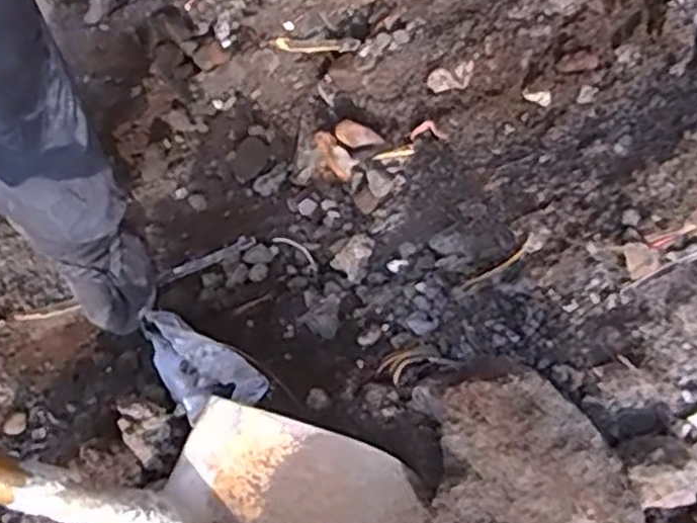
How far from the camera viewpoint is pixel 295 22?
968 mm

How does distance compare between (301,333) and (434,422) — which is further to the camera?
(301,333)

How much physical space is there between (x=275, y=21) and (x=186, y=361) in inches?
18.13

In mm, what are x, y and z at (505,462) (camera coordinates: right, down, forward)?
(122, 159, 629)

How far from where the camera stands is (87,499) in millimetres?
552

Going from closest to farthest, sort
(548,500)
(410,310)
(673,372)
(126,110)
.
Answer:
(548,500)
(673,372)
(410,310)
(126,110)

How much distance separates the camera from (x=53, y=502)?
53.8 centimetres

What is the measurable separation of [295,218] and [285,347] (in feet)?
0.617

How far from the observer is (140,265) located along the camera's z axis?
0.910 m

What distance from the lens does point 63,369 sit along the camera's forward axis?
87.1cm

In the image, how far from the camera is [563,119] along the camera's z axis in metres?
0.785

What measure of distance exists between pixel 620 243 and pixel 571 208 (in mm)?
58

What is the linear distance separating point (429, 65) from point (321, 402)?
1.325ft

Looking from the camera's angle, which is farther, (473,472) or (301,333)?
(301,333)

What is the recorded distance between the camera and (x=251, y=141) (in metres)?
0.967

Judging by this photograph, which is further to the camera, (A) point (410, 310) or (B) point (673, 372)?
(A) point (410, 310)

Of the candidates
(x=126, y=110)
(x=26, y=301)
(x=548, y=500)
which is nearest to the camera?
(x=548, y=500)

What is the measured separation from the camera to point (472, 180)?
0.813 m

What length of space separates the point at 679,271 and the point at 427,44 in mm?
373

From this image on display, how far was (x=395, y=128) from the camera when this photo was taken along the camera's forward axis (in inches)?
34.67

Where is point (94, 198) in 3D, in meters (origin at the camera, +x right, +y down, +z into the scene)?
(-0.275, -0.068, 0.808)

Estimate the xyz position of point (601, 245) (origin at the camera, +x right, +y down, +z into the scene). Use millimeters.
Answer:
(226, -15, 715)

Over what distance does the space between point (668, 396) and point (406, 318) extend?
0.241 meters
